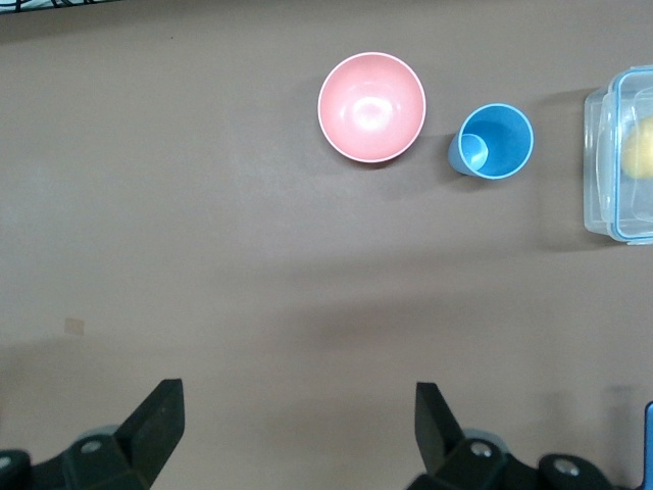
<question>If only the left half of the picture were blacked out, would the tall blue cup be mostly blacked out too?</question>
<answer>No.</answer>
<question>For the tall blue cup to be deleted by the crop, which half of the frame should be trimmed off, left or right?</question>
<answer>Right.</answer>
